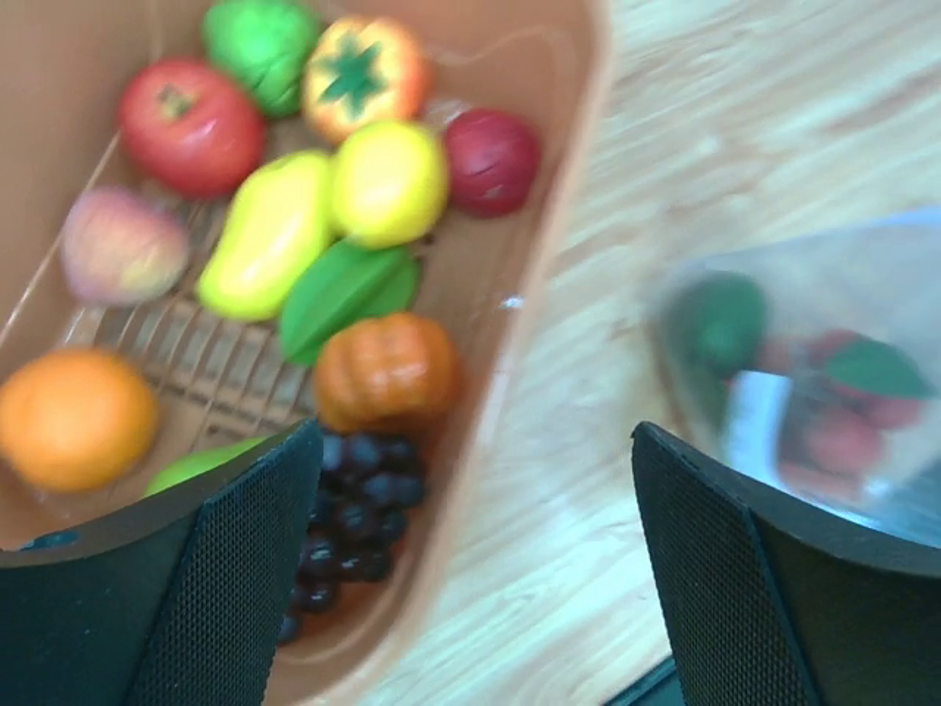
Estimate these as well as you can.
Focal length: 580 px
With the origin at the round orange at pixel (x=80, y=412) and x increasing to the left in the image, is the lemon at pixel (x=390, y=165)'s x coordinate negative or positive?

negative

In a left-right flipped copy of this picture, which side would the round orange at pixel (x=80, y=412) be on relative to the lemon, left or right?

right

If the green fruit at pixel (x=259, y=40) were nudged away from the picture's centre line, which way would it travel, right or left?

left

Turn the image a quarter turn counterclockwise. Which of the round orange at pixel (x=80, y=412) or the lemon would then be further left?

the lemon

